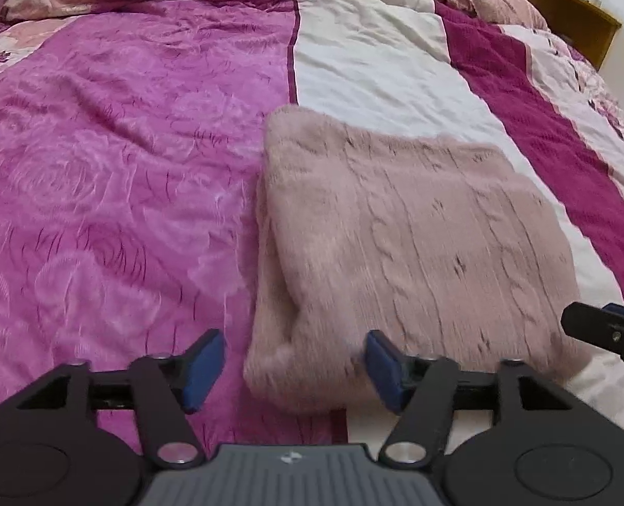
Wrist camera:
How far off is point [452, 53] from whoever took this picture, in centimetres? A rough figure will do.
61 centimetres
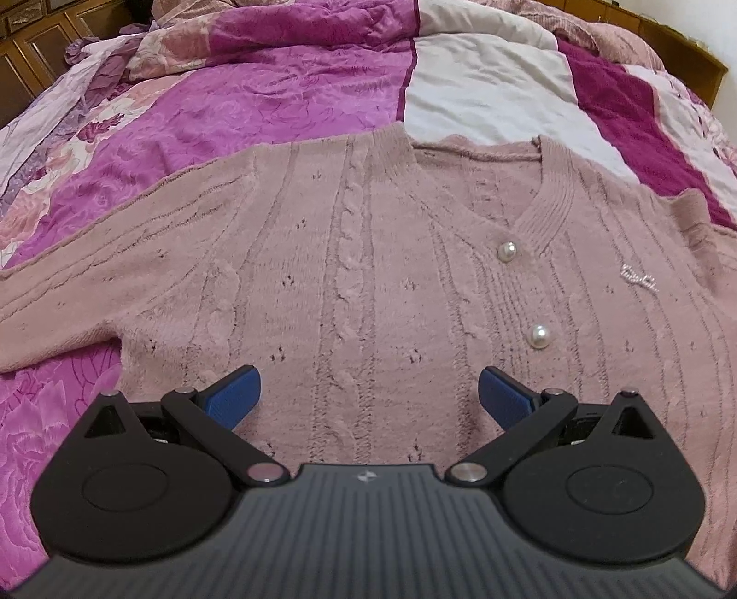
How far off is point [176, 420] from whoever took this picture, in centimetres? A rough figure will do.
7 centimetres
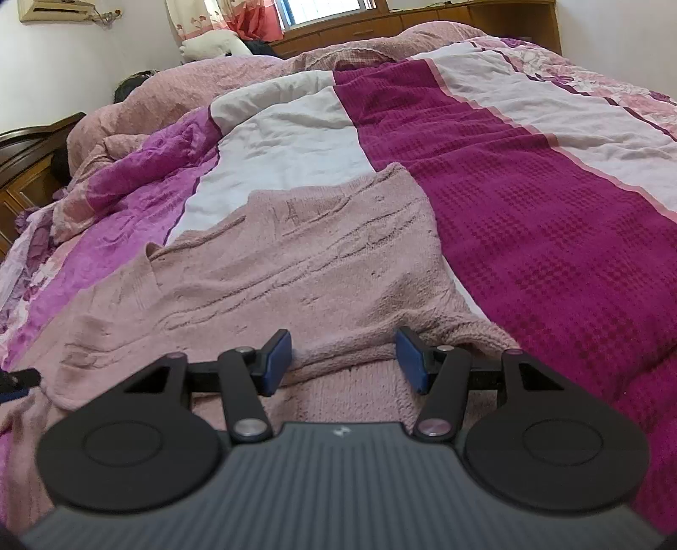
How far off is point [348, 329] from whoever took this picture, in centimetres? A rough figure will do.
17 centimetres
